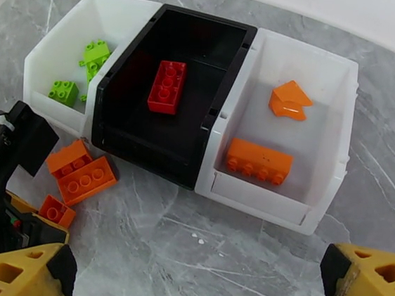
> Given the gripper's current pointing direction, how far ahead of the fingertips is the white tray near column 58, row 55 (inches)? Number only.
11.5
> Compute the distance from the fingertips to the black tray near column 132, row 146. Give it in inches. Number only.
8.1
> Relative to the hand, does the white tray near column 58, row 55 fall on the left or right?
left
